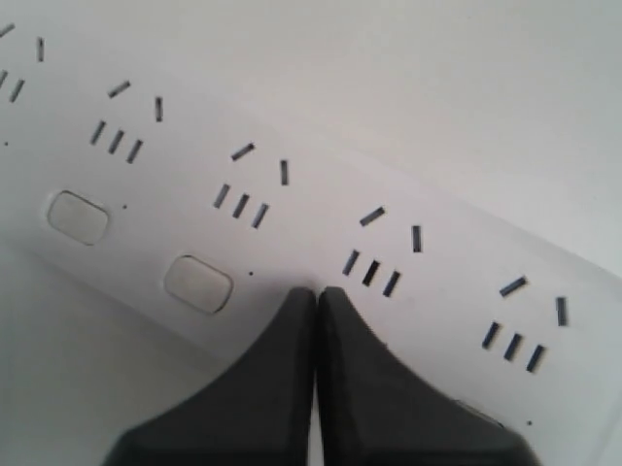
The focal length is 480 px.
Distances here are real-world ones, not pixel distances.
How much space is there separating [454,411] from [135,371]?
0.107 meters

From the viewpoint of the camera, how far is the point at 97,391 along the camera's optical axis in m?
0.143

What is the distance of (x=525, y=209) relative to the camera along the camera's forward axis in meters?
0.137

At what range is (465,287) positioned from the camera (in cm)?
13.1

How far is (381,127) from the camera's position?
5.55 inches

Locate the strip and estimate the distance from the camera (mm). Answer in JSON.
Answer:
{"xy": [321, 208], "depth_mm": 136}

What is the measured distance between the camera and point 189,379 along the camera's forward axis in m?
0.142

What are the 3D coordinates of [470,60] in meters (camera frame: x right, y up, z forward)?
(0.047, 0.044, 0.140)

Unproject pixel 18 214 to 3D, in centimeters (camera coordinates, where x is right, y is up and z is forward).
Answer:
(-8.6, 0.0, 14.2)

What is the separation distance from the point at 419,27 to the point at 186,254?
3.73 inches

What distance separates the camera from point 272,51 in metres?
0.144

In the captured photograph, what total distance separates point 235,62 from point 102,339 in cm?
9.2

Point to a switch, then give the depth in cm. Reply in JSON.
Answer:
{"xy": [196, 284], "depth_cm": 13.7}

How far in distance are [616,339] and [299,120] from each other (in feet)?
0.343

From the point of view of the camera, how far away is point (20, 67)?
14.5 cm

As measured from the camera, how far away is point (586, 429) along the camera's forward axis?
0.126 meters
